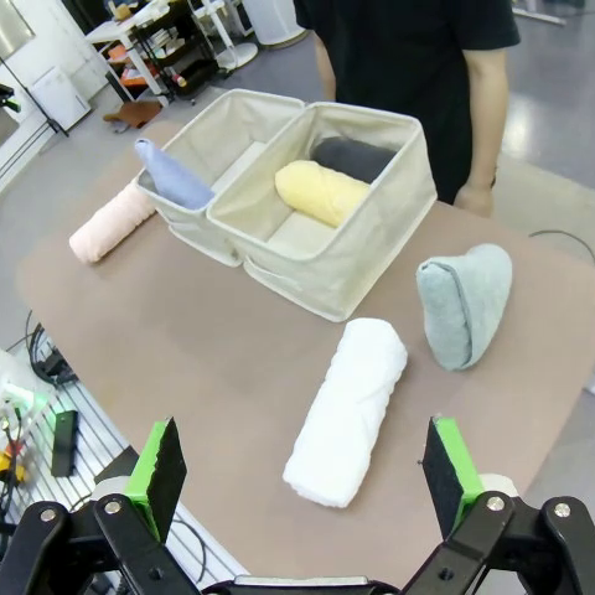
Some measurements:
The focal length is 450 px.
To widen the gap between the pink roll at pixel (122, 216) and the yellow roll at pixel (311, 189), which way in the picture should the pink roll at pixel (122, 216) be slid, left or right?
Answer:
Left
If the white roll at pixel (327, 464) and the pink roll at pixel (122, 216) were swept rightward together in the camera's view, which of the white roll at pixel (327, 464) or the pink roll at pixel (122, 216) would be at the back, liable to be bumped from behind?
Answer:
The pink roll
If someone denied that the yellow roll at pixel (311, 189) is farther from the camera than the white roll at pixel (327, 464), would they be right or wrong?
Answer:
Wrong
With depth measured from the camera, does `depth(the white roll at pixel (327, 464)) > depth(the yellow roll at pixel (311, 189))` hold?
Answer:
No
